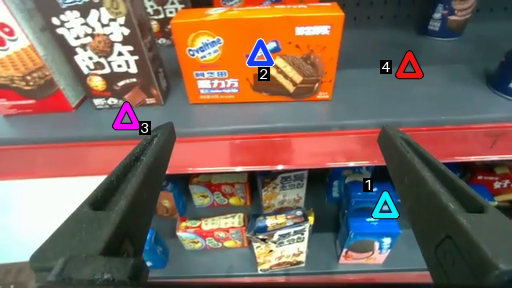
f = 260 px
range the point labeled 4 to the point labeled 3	39.2 centimeters
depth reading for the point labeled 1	55.5 centimeters
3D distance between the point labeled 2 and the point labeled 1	43.9 centimeters
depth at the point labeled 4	38.5 centimeters
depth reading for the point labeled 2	28.1 centimeters
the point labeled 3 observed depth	31.8 centimeters
